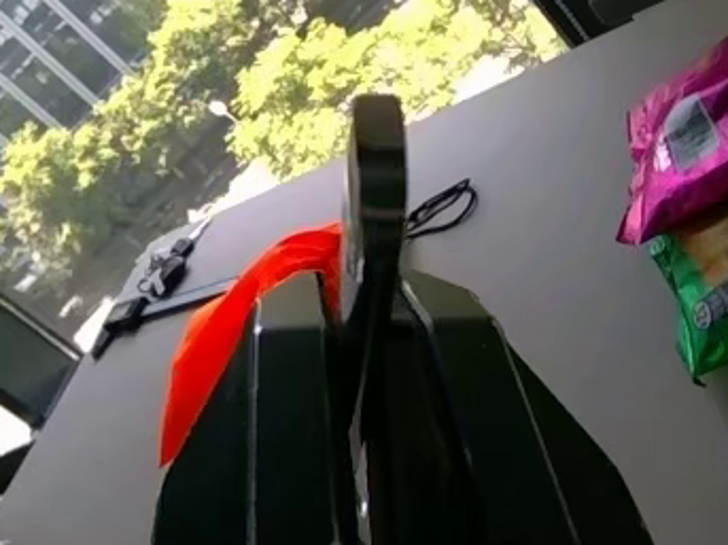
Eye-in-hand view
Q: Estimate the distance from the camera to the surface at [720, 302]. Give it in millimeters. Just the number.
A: 338
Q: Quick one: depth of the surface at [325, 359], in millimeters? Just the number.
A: 78
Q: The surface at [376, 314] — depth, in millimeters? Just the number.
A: 77
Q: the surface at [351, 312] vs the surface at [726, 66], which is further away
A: surface at [726, 66]
